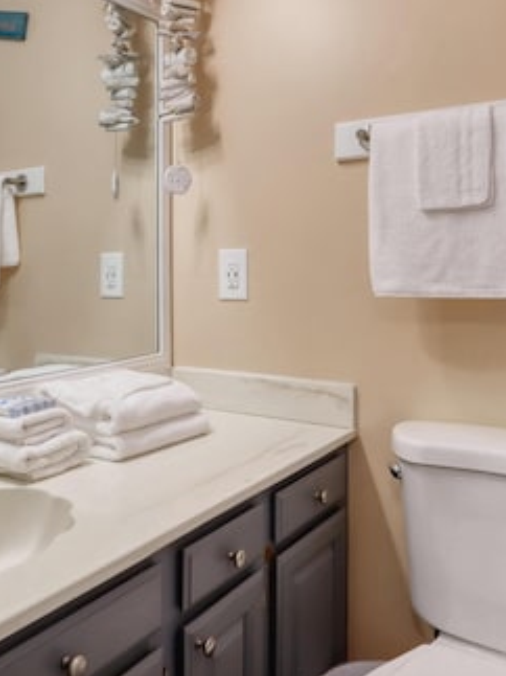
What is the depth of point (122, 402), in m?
1.36
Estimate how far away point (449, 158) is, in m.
1.24
